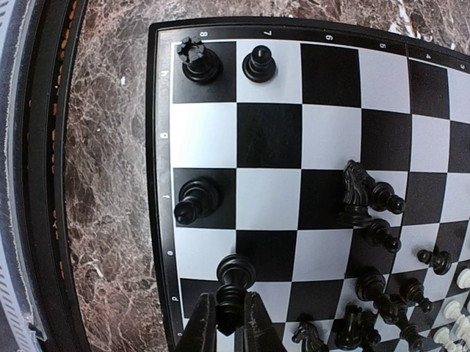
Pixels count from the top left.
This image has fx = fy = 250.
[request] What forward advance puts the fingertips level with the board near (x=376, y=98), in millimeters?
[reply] 55
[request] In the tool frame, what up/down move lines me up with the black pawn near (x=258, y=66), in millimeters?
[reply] 87 up
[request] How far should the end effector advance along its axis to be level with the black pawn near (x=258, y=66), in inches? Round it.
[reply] 2
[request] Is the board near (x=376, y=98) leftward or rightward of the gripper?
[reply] right
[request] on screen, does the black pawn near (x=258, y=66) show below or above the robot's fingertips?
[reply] Above
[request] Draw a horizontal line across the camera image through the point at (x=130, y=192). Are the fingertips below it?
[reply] Yes
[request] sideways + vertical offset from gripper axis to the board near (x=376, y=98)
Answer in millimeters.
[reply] 75 right and 76 up
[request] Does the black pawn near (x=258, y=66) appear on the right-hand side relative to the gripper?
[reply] Yes
